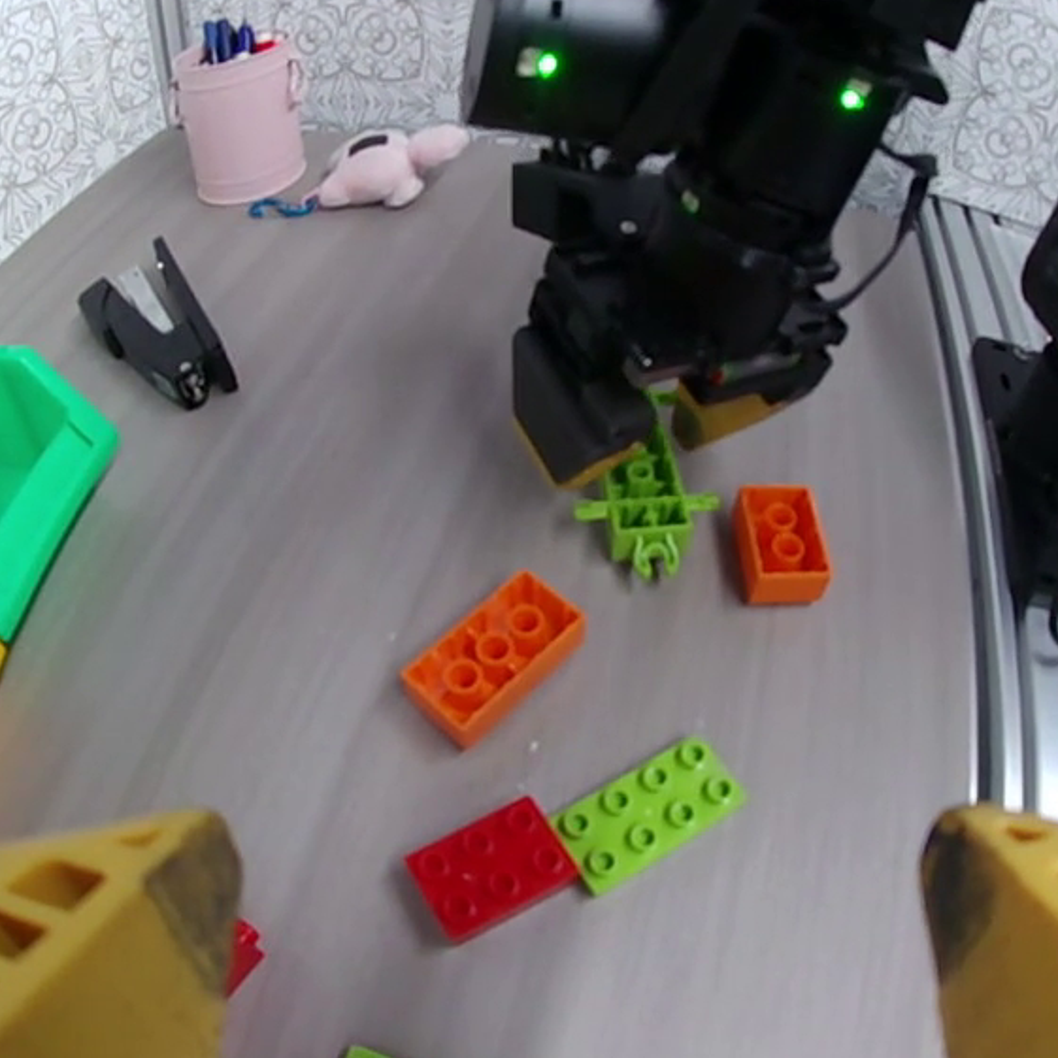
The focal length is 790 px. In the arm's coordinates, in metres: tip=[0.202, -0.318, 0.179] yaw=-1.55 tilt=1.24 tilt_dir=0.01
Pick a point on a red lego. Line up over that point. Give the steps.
Red lego: pixel (491, 866)
Where the gripper would land: (556, 997)
Error right in the image ≈ -0.021 m
Error up in the image ≈ 0.042 m
Image right, in the arm's axes = (cos(yaw), sin(yaw)) = (cos(-1.55), sin(-1.55)) = (0.021, -1.000)
Image up, in the arm's axes = (-sin(yaw), cos(yaw)) = (1.000, 0.021)
Move = error right × image right + error up × image up = -0.021 × (0.021, -1.000) + 0.042 × (1.000, 0.021) = (0.042, 0.022) m
Target = tip + move = (0.202, -0.318) + (0.042, 0.022) = (0.244, -0.296) m
Distance to move = √(0.042² + 0.022²) = 0.047 m
Lined up already (within 0.02 m)? 0.047 ≥ 0.02, so no
